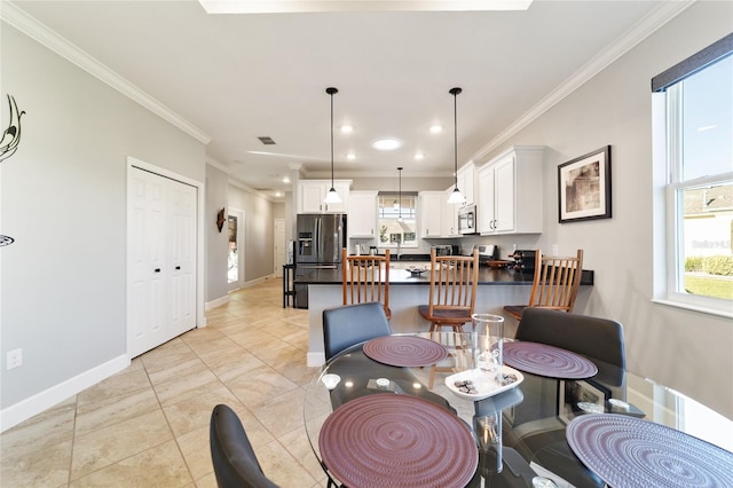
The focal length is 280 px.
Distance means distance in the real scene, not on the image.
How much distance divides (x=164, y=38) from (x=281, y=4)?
1015mm

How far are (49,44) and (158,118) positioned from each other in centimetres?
110

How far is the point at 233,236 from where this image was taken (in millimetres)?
6848

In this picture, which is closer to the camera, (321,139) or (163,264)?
(163,264)

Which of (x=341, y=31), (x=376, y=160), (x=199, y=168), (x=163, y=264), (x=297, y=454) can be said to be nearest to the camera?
(x=297, y=454)

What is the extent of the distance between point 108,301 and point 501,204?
4192 mm

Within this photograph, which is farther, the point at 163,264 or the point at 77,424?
the point at 163,264

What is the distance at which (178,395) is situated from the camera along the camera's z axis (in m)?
2.19

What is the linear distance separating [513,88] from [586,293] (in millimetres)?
2058

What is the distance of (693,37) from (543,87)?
110cm

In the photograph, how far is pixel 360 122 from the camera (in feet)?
11.4

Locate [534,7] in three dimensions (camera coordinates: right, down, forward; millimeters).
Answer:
(1088, -1534, 1788)

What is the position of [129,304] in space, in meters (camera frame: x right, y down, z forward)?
(-2.39, 0.61, 2.78)

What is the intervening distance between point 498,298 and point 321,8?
278 centimetres

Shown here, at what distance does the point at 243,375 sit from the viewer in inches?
99.0

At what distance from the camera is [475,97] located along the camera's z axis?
290cm

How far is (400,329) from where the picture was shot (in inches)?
109

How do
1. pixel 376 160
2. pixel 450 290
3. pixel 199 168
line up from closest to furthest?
pixel 450 290
pixel 199 168
pixel 376 160

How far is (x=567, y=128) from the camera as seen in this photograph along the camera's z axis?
267 centimetres

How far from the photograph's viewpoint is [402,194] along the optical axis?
5809mm

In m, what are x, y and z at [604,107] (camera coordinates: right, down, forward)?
(1.95, -1.12, 2.26)

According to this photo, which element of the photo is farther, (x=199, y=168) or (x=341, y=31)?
(x=199, y=168)

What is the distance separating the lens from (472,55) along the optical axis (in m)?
2.24
